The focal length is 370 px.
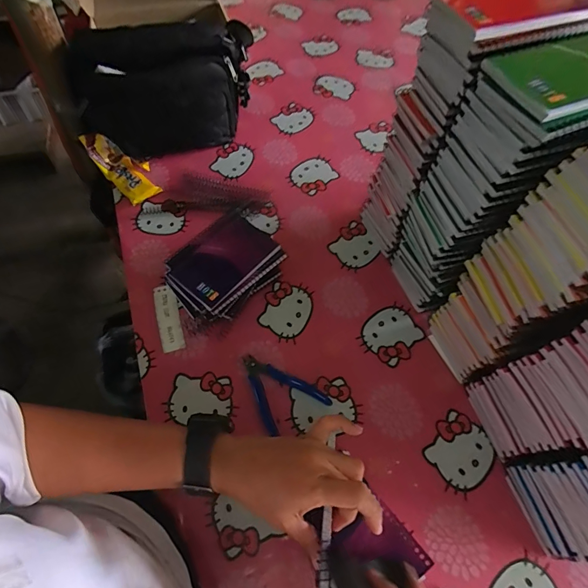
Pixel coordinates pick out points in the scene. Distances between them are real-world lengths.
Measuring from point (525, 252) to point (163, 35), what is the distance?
0.582m

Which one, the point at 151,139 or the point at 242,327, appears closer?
the point at 242,327

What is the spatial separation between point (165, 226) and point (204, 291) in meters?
0.196

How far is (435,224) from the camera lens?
444mm

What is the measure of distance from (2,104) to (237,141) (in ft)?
5.759

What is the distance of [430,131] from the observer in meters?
0.446

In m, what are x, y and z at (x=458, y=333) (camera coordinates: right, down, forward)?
(0.201, 0.053, 0.484)

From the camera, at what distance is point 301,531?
0.283m

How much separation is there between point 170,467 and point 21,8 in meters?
0.653

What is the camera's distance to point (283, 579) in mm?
357

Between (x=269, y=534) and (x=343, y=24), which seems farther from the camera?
(x=343, y=24)

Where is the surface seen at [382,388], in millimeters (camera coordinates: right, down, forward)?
(109, 123, 477)

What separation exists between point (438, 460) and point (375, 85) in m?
0.724

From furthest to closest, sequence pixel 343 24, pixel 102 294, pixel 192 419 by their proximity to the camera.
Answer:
pixel 102 294 > pixel 343 24 > pixel 192 419

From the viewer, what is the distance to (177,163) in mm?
664

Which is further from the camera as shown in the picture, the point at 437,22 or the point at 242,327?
the point at 242,327

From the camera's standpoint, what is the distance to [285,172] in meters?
0.672

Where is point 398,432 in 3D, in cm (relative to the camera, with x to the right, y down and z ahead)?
(12.4, 17.1, 45.0)

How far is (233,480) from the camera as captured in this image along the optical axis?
0.918 ft

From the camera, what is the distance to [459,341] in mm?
482

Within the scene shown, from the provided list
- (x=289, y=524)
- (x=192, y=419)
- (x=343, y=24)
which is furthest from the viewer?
(x=343, y=24)

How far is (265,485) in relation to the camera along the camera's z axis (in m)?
0.277

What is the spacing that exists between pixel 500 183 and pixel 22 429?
451 mm
